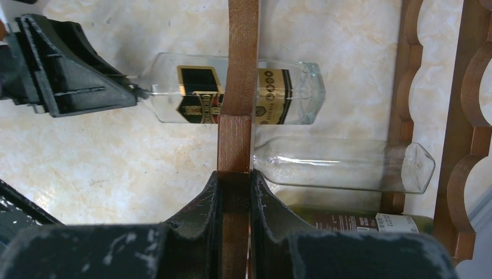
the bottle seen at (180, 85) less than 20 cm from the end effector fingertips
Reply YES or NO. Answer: YES
